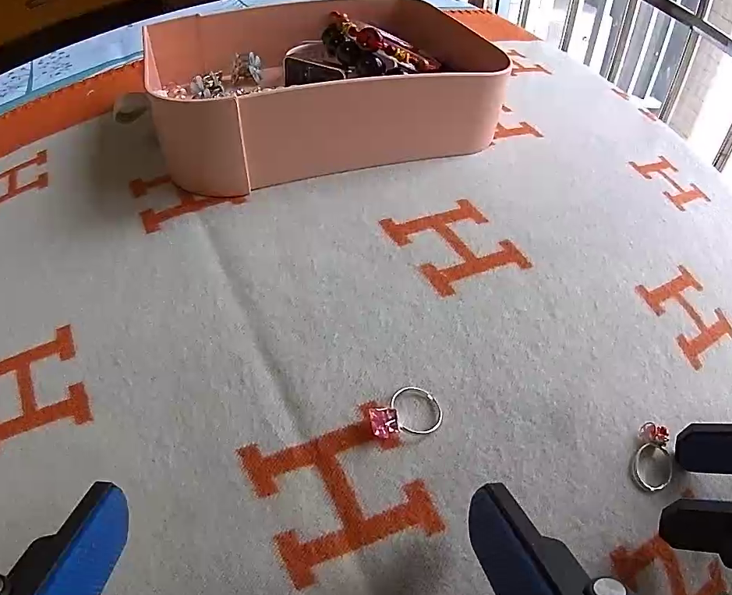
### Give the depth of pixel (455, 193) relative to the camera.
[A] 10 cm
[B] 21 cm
B

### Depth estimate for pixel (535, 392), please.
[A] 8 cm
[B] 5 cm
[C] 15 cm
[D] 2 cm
C

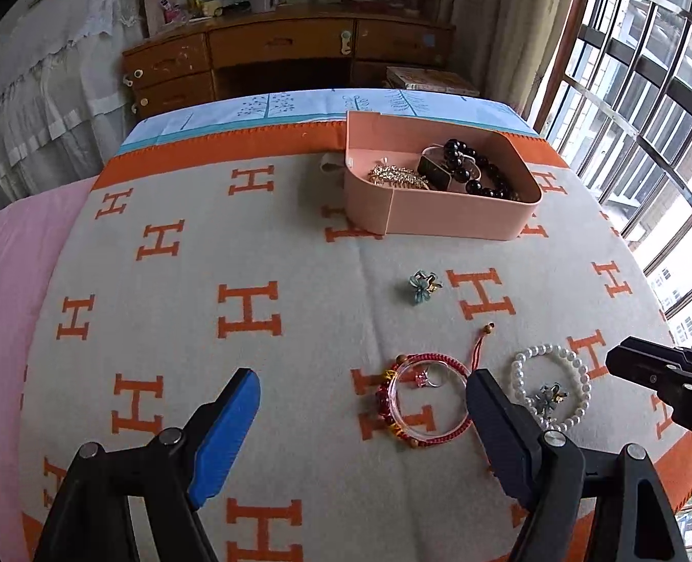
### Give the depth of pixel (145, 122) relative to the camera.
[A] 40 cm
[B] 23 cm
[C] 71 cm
A

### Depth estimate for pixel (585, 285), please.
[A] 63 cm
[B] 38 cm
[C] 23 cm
C

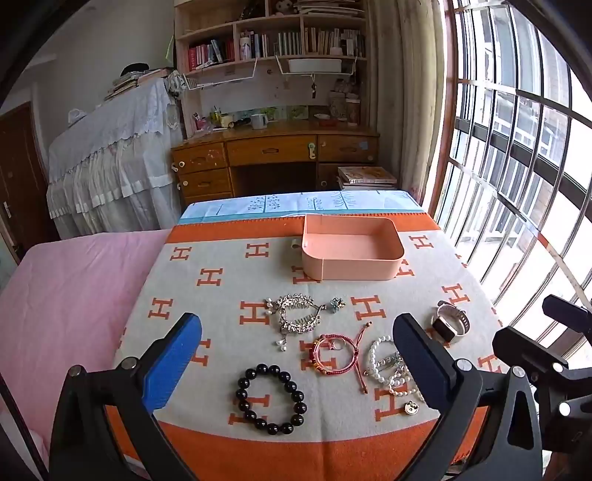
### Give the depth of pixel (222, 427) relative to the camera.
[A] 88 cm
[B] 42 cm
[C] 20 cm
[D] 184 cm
C

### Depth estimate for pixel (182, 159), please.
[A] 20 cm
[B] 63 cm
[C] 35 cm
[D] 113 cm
D

